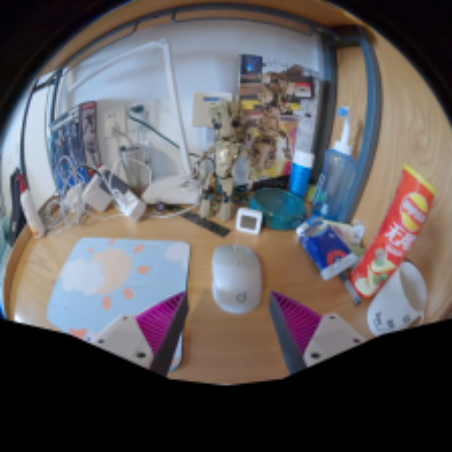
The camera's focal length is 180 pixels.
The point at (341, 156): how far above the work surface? Its height is 162 millimetres.
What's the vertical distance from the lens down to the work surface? The camera is at 208 millimetres.
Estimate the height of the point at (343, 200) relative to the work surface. Its height is 69 millimetres.
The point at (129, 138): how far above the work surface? Its height is 148 millimetres.
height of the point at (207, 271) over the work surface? It's 0 millimetres up.
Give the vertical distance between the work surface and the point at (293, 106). It's 237 millimetres up.
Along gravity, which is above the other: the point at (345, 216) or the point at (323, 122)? It's the point at (323, 122).
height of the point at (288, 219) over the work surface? It's 30 millimetres up.
